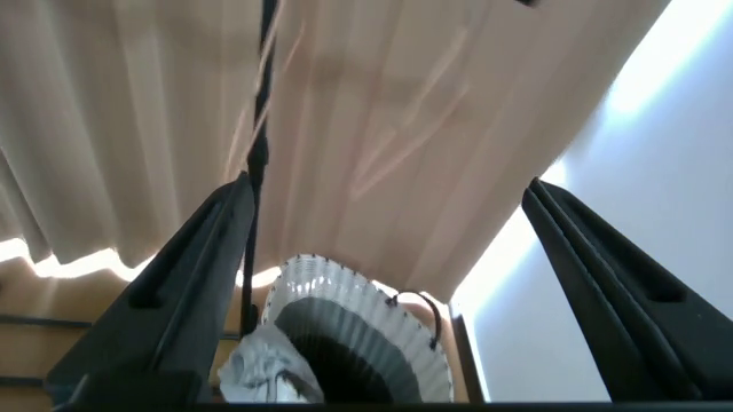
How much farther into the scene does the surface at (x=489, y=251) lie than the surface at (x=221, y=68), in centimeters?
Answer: 41.0 cm
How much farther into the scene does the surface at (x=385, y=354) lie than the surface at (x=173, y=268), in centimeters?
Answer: 77.7 cm
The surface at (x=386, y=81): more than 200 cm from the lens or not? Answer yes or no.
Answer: no
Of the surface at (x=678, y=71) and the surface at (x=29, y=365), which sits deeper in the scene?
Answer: the surface at (x=29, y=365)
